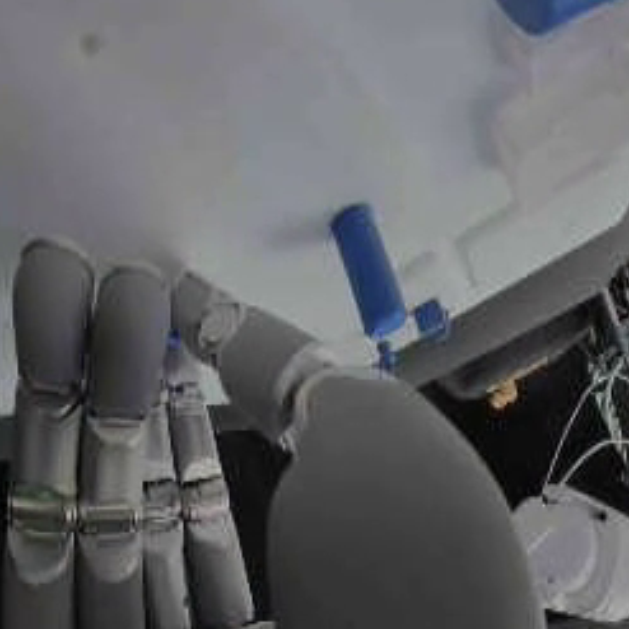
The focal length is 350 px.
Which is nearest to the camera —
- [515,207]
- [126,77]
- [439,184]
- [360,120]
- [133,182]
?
[126,77]

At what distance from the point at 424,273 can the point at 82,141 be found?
0.651 feet

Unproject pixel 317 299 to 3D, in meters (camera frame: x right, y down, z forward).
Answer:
(0.002, -0.007, 0.195)

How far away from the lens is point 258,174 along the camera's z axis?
103 millimetres

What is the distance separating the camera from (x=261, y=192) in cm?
10.9

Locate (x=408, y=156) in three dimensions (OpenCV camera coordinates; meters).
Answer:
(0.036, -0.049, 0.128)

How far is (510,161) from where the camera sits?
0.494 ft

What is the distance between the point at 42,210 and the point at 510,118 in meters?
0.16

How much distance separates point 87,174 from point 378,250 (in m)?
0.09

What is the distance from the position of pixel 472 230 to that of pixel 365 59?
135 millimetres

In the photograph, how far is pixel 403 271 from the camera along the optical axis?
8.32 inches

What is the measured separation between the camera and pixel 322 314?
21.6 cm

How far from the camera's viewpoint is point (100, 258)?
0.10 meters

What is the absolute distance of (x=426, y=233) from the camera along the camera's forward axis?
0.18 m

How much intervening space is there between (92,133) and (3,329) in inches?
3.10

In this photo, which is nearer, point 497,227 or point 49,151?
point 49,151

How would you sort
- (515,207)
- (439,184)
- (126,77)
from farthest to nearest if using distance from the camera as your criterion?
(515,207) > (439,184) > (126,77)

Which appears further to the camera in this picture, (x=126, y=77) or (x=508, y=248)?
(x=508, y=248)

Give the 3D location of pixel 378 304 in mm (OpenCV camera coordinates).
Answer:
(21, -3, 116)

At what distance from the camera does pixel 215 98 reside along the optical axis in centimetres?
7.5

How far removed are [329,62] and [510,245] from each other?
195 mm

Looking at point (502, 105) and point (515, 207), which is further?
point (515, 207)

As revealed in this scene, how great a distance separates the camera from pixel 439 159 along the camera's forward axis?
13.5 centimetres
